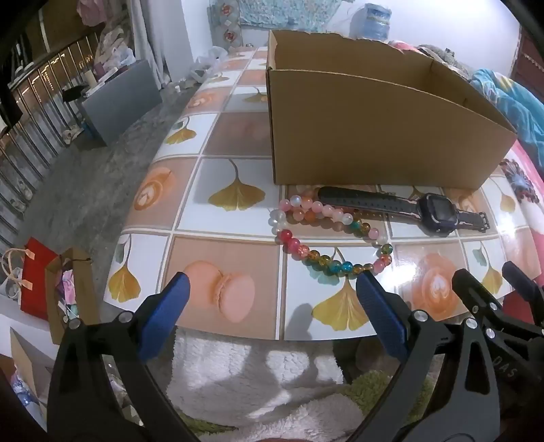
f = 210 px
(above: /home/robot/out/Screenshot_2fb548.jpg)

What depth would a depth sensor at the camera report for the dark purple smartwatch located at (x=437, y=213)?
16.1 centimetres

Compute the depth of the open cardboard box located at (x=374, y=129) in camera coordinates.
13.5 centimetres

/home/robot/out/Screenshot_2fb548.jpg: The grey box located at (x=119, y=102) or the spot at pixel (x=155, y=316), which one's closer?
The spot at pixel (x=155, y=316)

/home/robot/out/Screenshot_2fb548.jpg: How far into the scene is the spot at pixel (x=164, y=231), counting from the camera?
17.3 centimetres

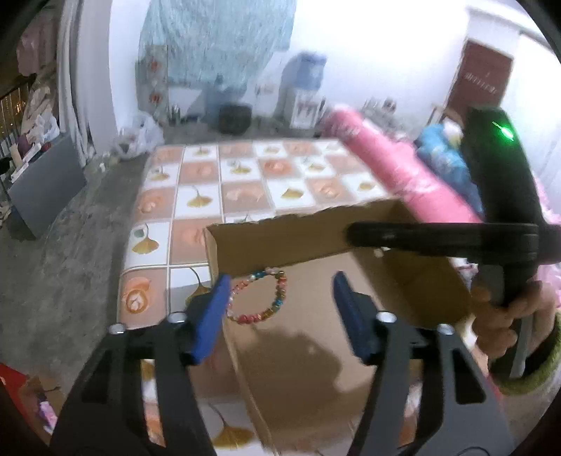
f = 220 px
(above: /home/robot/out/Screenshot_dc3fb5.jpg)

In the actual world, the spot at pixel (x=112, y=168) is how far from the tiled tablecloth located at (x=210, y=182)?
126.1 centimetres

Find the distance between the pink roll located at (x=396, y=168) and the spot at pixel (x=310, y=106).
149.0 centimetres

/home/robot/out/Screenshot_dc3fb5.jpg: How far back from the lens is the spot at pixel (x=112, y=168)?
111.8 centimetres

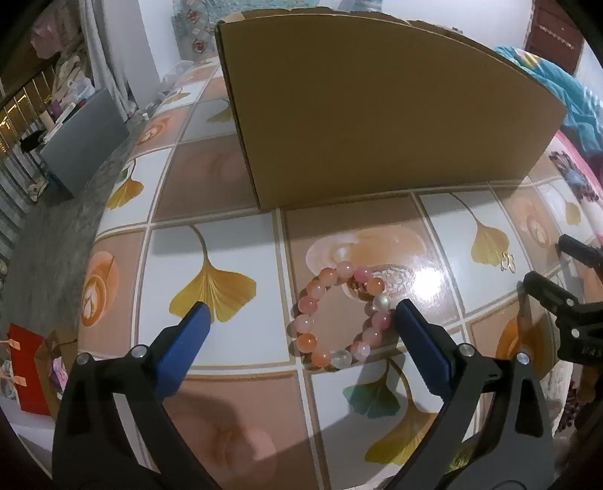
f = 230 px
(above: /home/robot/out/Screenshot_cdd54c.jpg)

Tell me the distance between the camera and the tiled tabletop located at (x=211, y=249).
13.4 centimetres

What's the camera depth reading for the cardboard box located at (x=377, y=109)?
9.3 centimetres

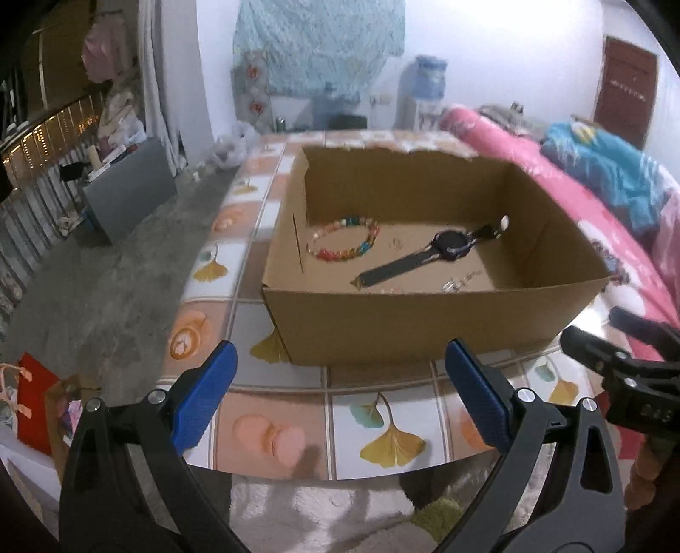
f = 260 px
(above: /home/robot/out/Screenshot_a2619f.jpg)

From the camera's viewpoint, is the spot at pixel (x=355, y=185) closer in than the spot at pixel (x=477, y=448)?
Nope

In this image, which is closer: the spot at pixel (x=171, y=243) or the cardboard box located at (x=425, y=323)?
The cardboard box located at (x=425, y=323)

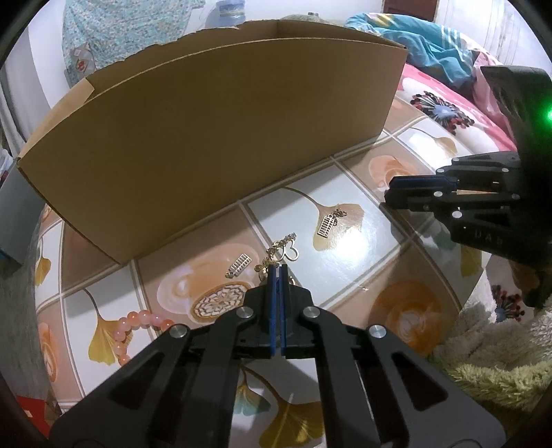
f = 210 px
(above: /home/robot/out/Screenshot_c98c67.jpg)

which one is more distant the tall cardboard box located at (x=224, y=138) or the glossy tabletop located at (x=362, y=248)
The glossy tabletop

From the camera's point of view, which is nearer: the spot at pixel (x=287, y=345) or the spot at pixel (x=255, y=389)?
The spot at pixel (x=287, y=345)

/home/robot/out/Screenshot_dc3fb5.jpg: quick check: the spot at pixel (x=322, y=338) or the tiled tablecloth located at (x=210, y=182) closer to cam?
The spot at pixel (x=322, y=338)

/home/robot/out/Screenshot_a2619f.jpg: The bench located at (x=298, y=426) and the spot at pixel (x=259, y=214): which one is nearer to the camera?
The bench located at (x=298, y=426)

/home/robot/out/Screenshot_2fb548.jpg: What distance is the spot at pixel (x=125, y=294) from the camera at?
14.1 centimetres

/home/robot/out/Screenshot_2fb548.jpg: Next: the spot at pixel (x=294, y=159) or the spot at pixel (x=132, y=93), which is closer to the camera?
The spot at pixel (x=294, y=159)

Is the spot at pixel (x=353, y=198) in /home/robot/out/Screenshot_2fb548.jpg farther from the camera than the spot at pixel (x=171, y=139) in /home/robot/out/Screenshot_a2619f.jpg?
Nope

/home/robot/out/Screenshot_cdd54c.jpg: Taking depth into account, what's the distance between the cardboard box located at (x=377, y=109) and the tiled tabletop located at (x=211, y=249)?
12.0 centimetres

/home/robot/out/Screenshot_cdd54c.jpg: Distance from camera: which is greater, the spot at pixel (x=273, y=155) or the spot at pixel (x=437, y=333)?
The spot at pixel (x=273, y=155)

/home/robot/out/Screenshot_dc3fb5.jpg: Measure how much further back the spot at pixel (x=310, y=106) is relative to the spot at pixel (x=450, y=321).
152.5 centimetres

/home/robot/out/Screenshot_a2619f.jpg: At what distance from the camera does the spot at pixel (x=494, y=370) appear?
7.9 centimetres

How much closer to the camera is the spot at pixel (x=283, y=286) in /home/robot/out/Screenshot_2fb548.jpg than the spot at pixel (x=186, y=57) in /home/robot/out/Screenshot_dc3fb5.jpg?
115.2 centimetres

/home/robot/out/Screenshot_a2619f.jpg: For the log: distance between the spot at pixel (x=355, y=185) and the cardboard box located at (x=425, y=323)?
21.5 centimetres

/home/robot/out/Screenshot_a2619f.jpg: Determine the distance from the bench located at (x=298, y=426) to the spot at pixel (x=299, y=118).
224.1 centimetres

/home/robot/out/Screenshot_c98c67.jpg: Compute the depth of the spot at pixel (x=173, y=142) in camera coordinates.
9.1 centimetres

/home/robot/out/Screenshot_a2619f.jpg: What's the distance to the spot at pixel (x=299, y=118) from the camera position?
190.2 centimetres

